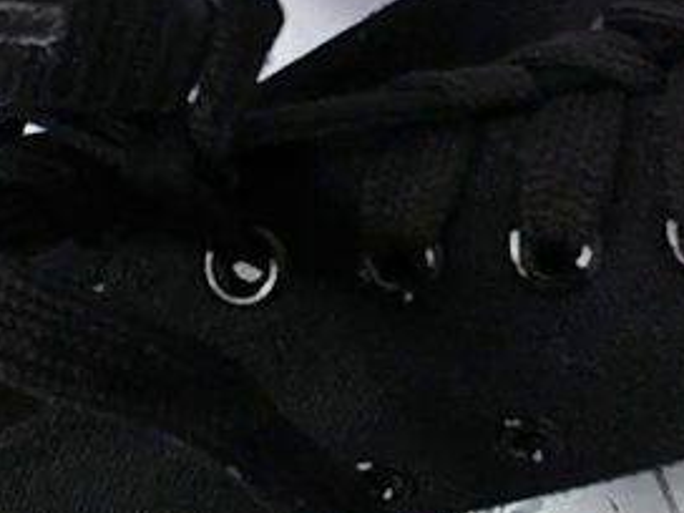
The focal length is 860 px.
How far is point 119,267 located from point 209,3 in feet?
0.110

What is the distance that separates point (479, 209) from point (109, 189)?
0.040m

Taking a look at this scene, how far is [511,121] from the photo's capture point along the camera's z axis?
8.6 centimetres

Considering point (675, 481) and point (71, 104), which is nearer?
point (71, 104)

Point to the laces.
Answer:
[597, 111]

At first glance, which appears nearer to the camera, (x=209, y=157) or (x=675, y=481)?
(x=209, y=157)

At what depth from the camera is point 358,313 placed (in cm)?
9.3

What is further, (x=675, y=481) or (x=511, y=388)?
(x=675, y=481)

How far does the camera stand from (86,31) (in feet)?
0.262

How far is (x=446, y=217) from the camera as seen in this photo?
0.284 ft

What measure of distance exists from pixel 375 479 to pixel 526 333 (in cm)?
2.7

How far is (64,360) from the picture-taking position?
0.081 m

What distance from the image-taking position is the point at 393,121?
88 millimetres

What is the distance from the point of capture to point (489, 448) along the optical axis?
0.096 m

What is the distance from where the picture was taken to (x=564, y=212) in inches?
3.24

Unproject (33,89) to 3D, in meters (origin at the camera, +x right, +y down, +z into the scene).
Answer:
(-0.033, -0.017, 0.085)

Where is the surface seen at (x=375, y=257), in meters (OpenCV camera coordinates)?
(0.004, 0.000, 0.089)
